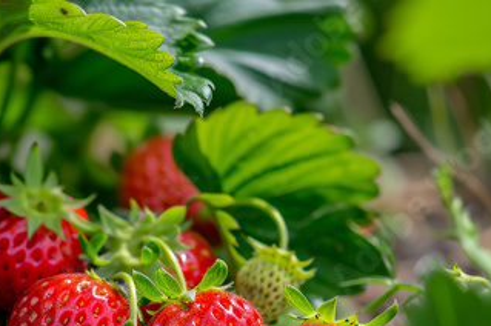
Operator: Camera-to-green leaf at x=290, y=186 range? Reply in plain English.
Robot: That's 32.4 centimeters.
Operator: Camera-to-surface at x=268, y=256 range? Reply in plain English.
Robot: The surface at x=268, y=256 sits about 29.6 centimeters away.
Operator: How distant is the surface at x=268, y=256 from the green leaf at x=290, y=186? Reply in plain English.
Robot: Approximately 3.5 centimeters.
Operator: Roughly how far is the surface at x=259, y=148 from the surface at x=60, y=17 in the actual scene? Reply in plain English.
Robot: Roughly 7.4 centimeters in a straight line.
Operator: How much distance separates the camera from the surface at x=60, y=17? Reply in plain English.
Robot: Estimated at 27.1 centimeters.
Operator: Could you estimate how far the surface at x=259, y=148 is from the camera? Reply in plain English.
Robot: Looks like 31.9 centimeters.
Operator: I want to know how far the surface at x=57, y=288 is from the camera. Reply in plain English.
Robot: Its depth is about 27.5 centimeters.
